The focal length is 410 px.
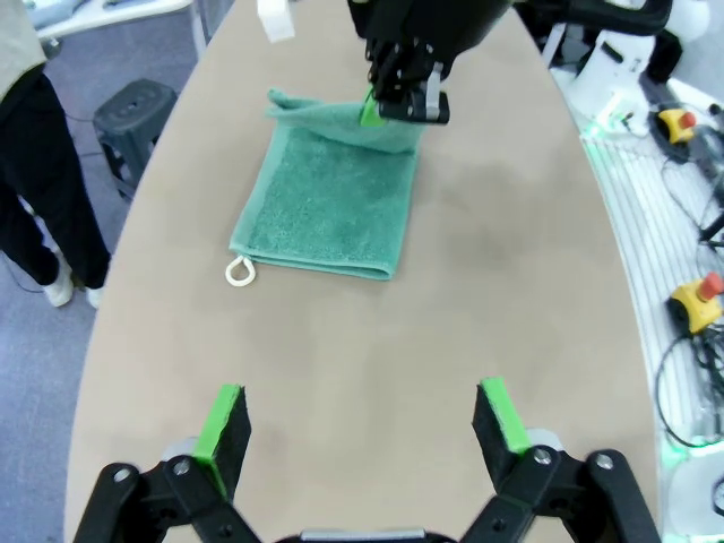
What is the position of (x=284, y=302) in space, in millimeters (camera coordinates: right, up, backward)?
(-72, -22, -387)

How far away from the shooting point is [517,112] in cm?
54.2

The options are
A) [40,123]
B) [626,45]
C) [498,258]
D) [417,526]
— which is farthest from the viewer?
[40,123]

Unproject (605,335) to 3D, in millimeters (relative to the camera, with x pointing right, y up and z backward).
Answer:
(267, -61, -387)

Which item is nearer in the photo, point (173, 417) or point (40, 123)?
point (173, 417)

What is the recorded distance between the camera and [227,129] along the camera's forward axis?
49.0 centimetres

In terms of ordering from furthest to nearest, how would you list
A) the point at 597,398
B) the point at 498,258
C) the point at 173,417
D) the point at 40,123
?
the point at 40,123
the point at 498,258
the point at 597,398
the point at 173,417

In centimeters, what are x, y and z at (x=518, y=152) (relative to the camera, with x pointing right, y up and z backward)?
(21.2, 16.9, -50.2)

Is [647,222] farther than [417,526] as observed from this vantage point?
Yes

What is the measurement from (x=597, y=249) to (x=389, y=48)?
35.0cm

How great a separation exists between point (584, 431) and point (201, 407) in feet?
1.186

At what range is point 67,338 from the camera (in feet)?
4.020

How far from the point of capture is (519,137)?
516 mm

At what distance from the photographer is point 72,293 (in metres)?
1.307

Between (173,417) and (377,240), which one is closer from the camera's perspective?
(173,417)

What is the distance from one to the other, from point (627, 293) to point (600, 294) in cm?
4.4

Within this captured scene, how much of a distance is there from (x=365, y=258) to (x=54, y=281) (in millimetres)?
1376

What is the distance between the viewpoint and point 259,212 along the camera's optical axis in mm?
428

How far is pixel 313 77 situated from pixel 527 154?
32.2 centimetres

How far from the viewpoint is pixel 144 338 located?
36.1 centimetres

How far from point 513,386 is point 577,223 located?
229mm

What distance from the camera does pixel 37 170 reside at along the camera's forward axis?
0.763 metres

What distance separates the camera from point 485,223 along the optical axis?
443 millimetres
